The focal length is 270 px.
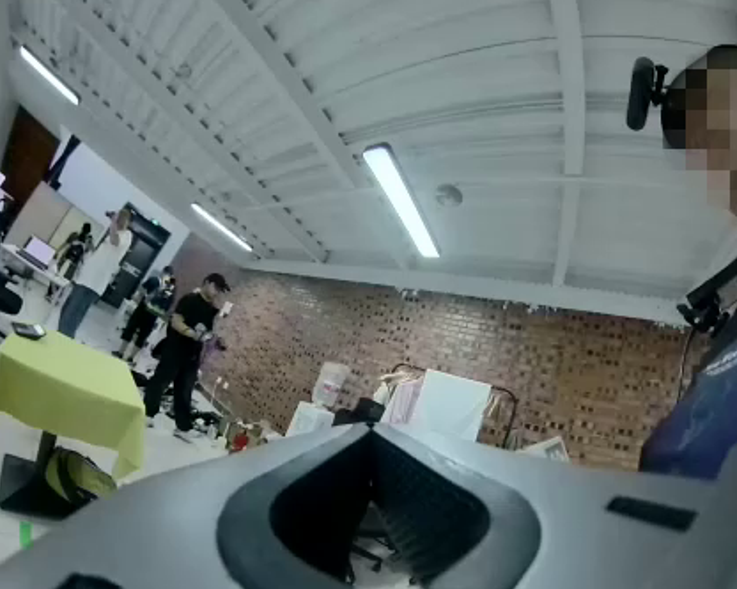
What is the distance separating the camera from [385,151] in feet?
5.372

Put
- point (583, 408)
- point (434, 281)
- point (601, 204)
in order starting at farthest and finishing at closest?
point (434, 281)
point (583, 408)
point (601, 204)

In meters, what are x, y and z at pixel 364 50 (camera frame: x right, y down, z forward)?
(-0.025, -1.637, 1.426)

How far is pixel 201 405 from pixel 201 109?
13.721 ft

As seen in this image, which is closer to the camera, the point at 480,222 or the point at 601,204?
the point at 601,204

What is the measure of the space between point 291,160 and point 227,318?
11.944 ft

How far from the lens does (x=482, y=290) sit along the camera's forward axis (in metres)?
2.892

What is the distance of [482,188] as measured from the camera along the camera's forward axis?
216.8cm

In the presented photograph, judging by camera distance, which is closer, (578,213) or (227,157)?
(578,213)

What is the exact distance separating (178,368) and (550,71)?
152.87 inches

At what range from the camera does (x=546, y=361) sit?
7.384ft

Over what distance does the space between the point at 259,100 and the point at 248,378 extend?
3779 millimetres

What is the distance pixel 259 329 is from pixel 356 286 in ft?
6.372

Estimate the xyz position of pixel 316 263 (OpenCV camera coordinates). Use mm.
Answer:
(-894, -531, 4519)

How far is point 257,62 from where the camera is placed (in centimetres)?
147.0

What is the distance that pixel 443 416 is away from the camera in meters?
2.071

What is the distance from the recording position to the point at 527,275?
2.733 metres

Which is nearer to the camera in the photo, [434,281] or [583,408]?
[583,408]

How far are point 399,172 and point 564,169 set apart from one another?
1.161 metres

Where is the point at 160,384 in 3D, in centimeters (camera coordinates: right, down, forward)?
(-212.6, 92.8, 227.1)

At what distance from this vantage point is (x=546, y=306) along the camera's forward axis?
2.480 m

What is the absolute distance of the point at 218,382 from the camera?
4.254 metres

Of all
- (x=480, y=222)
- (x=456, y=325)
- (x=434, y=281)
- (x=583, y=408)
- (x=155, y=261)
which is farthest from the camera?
(x=155, y=261)
